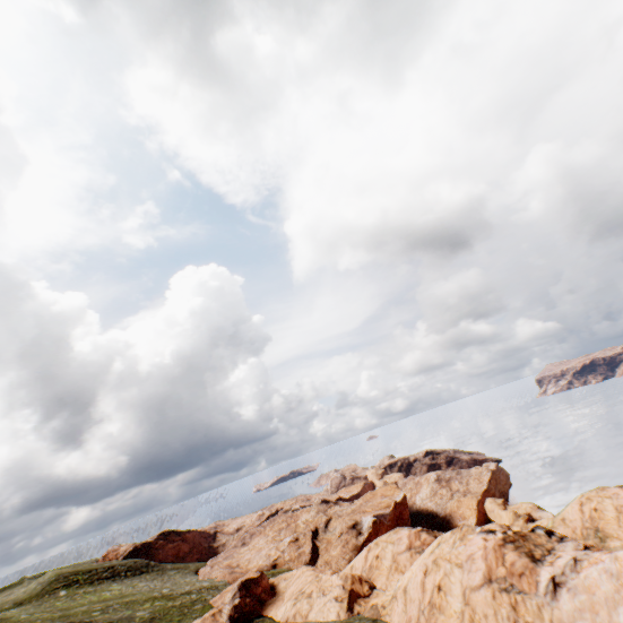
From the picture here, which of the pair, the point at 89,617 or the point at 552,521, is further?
the point at 552,521

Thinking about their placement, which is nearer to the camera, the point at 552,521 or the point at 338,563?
the point at 552,521

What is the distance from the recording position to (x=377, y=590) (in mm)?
32632

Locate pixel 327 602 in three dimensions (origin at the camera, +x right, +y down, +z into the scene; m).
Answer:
(1.41, 25.77, 32.06)

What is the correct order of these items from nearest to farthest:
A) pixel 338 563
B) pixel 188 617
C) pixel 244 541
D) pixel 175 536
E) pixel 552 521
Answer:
1. pixel 188 617
2. pixel 552 521
3. pixel 338 563
4. pixel 244 541
5. pixel 175 536

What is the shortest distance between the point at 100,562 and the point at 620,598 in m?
82.1

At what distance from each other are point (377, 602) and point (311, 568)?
13.6 metres

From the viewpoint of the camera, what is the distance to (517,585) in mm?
22608

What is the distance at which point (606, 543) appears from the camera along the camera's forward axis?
37.1 m

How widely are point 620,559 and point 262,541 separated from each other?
60035 mm

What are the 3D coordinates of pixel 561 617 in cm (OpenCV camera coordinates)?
(1405, 1731, 2037)

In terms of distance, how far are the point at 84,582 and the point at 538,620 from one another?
212 feet

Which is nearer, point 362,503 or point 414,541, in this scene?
point 414,541

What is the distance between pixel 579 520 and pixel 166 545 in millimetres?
74345

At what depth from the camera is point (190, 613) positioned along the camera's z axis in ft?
122

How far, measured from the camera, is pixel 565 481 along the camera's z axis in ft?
253

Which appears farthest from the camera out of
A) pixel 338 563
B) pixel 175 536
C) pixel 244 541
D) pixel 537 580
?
pixel 175 536

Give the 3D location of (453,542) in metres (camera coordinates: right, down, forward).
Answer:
(10.84, 17.66, 27.56)

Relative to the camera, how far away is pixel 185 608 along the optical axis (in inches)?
1519

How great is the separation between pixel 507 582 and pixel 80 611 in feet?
150

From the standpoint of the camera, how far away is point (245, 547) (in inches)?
2597

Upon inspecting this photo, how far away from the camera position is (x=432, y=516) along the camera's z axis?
72956 millimetres

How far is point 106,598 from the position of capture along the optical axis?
1854 inches
